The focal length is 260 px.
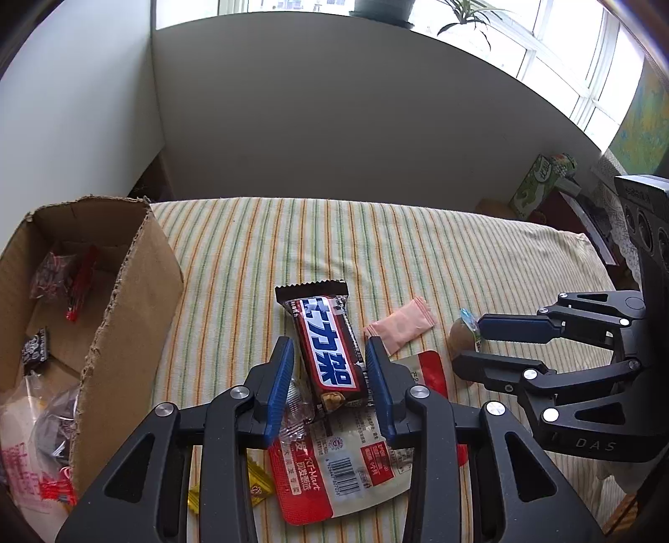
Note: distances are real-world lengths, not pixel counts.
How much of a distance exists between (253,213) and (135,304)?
4.83 inches

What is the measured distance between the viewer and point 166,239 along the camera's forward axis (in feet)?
0.386

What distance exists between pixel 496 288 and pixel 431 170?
58.2 cm

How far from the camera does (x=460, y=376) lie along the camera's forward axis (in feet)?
0.414

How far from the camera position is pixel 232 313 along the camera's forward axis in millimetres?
142

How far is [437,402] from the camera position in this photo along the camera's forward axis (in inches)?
2.75

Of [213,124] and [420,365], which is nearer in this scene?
[420,365]

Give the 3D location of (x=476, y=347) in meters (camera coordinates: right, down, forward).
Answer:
(0.085, 0.041, 0.127)

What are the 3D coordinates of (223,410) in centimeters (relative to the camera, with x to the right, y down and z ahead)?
(-3.2, 4.1, 6.7)

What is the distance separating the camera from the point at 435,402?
7.0 cm

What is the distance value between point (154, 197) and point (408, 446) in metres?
0.744

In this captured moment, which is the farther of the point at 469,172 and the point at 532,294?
the point at 469,172

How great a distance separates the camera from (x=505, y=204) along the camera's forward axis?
75.6 cm

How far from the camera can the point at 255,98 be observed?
1.467 ft

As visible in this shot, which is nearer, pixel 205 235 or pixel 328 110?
pixel 205 235

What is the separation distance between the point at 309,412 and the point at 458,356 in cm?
8.6

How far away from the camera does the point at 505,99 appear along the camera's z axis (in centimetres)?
43.7
